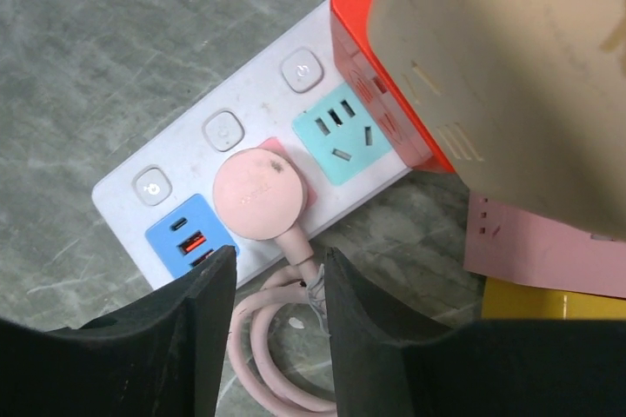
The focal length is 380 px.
- How far forward must the end effector still travel before its fingertips draw even with the white power strip at <246, 113>? A rough figure will do.
- 5 cm
- For the next grasp on the white power strip at <246, 113>, shift left or shift right?
- Left
